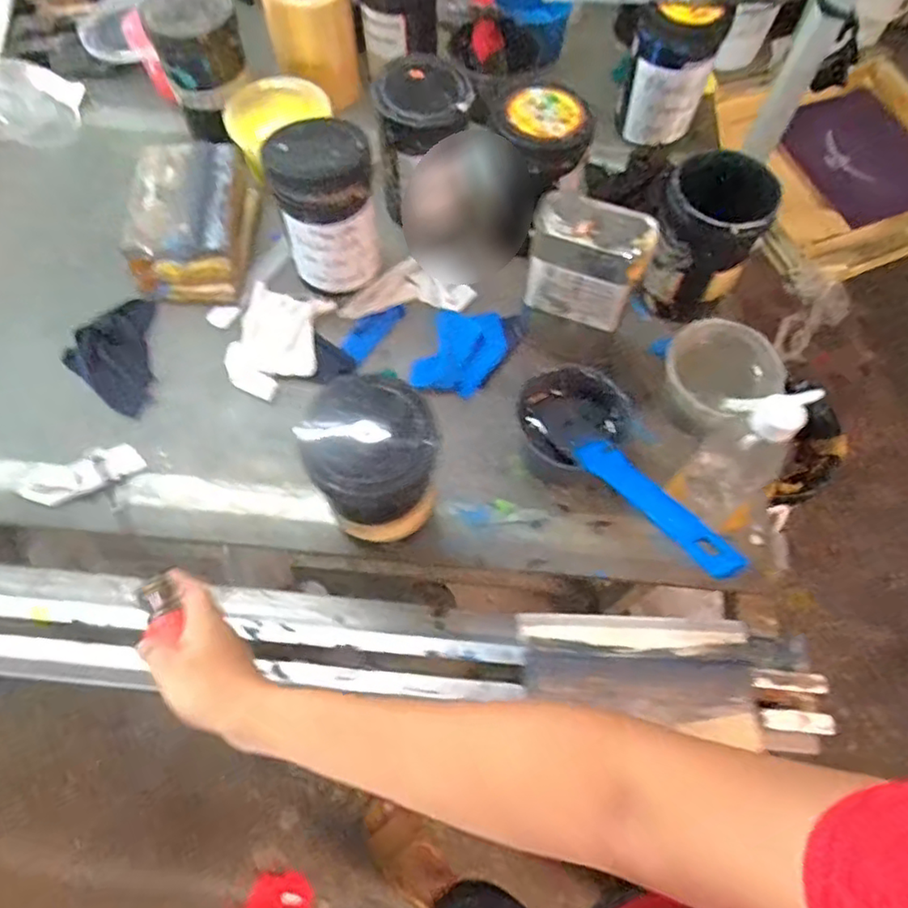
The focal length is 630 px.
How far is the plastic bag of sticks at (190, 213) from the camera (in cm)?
74.3
